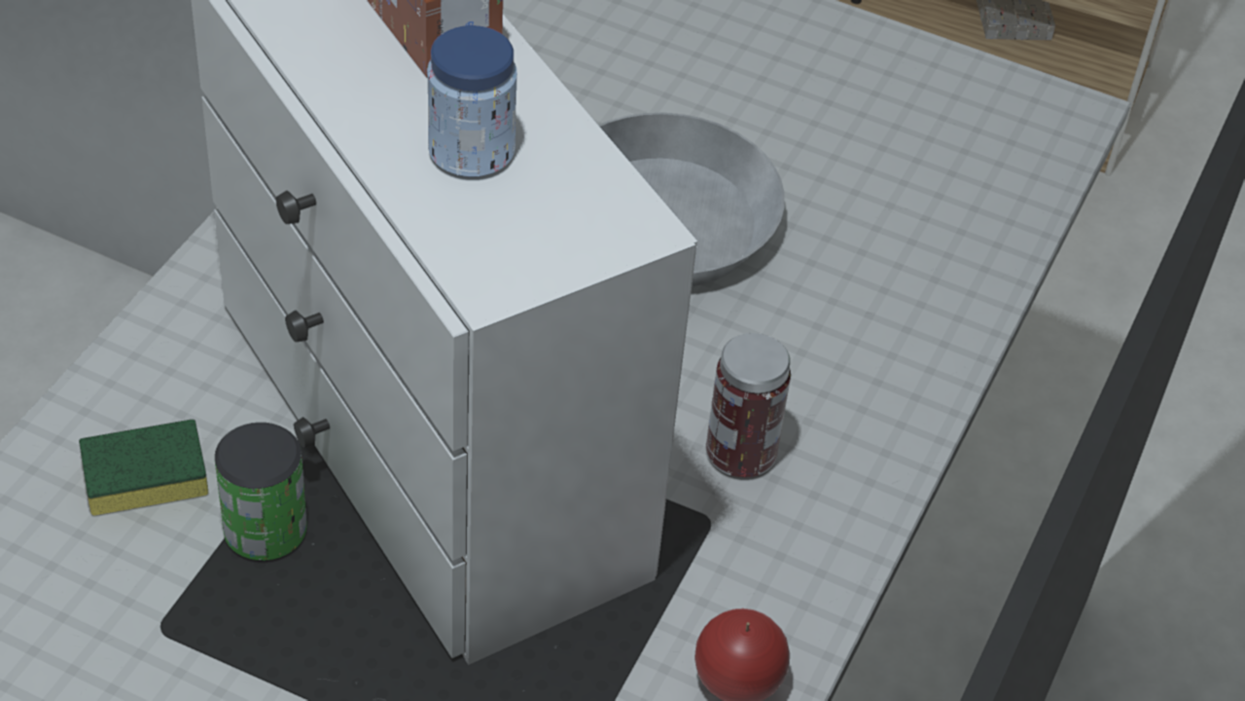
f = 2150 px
Find the distance between the can near (261, 491) and the camera.
1. 7.88 m
2. 3.80 m
3. 1.83 m
3

Say the depth of the jar near (748, 405).
1. 3.21 m
2. 1.92 m
2

What is the depth value of pixel (52, 246)?
1. 3.34 m
2. 6.50 m
1

camera to the sponge near (143, 466) distance pls
1. 1.93 m
2. 3.26 m
1

What's the depth of pixel (193, 454) in this frame?
1. 3.32 m
2. 1.94 m
2

